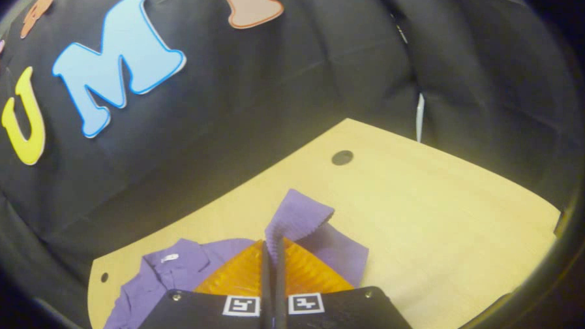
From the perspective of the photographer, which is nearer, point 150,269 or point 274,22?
point 150,269

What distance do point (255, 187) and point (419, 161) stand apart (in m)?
0.366

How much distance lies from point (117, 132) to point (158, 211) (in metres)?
0.270

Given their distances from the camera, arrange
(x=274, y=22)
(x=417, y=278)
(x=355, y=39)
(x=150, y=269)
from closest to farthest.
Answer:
(x=417, y=278)
(x=150, y=269)
(x=274, y=22)
(x=355, y=39)

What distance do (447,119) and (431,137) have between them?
102mm

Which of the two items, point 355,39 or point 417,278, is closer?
point 417,278

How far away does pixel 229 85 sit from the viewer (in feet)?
1.364

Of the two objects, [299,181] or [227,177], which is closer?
[299,181]

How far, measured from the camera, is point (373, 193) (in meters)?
0.351

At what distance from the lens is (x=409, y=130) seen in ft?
1.898

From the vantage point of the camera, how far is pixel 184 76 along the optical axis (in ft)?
1.196

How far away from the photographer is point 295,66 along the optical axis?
1.486 feet

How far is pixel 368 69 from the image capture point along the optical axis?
469mm

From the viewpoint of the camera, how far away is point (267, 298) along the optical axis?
2.90 inches

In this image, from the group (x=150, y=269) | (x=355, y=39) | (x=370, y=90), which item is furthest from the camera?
(x=370, y=90)

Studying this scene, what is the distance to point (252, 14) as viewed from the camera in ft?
1.139

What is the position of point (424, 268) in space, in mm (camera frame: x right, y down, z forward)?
(184, 164, 208)

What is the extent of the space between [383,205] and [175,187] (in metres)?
0.473

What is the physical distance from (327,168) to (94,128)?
1.868ft

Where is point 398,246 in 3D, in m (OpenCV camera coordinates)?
(0.156, 0.137, 0.256)

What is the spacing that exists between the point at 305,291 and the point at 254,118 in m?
0.448

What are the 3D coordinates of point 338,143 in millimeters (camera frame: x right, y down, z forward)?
(115, -58, 505)

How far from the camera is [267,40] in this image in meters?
0.396
